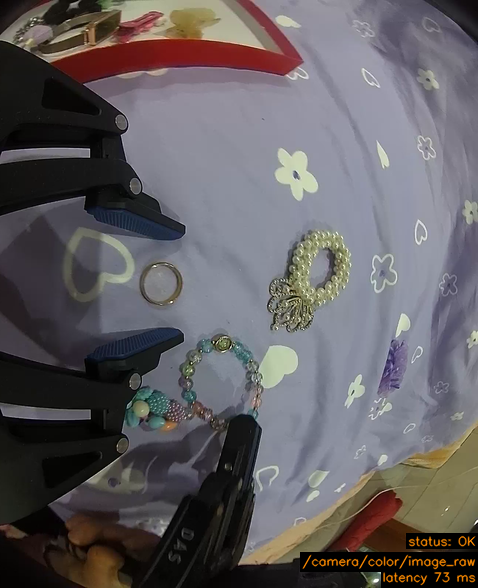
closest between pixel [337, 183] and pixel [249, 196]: Pixel [249, 196].
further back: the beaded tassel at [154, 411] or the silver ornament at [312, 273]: The silver ornament.
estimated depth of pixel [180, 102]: 11 cm.
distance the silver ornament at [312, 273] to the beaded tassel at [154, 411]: 14 cm.
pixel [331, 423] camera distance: 21 cm.
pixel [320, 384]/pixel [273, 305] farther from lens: Pixel [320, 384].
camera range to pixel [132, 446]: 11 cm.
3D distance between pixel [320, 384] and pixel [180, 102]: 25 cm.
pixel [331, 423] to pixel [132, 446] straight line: 21 cm.
